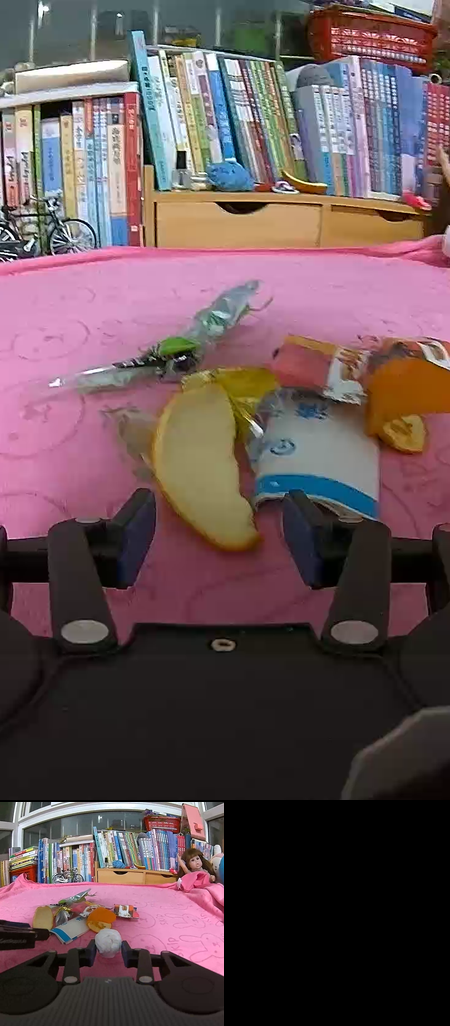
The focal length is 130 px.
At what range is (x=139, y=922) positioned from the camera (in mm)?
270

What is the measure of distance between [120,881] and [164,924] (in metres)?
0.430

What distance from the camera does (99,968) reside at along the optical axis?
152mm

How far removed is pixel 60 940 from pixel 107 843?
61.3 cm

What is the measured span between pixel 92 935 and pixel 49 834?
3.410 feet

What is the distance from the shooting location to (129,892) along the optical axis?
50.1 cm

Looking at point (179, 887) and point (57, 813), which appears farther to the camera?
point (57, 813)

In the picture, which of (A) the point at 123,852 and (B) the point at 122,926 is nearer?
(B) the point at 122,926

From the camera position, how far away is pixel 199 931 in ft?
0.748

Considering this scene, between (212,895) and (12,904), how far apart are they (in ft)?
2.276

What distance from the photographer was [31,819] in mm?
677

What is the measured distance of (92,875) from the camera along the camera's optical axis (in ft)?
2.167

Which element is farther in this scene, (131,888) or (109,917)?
(131,888)

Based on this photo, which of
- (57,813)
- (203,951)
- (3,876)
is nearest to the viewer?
(203,951)

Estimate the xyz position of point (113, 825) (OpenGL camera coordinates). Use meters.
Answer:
(0.013, 0.647, -0.777)

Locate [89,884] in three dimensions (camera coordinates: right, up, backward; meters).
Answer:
(-0.114, 0.151, -0.641)

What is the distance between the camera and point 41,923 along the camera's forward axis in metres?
0.224

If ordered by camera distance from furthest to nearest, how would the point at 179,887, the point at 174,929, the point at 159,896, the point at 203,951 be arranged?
the point at 179,887, the point at 159,896, the point at 174,929, the point at 203,951

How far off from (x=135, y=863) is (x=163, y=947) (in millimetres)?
580

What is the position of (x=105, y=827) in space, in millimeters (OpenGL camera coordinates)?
(-47, 632, -793)

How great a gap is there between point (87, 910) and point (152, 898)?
10.22 inches

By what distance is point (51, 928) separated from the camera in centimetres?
23.2

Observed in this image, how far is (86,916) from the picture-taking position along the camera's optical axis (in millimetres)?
248
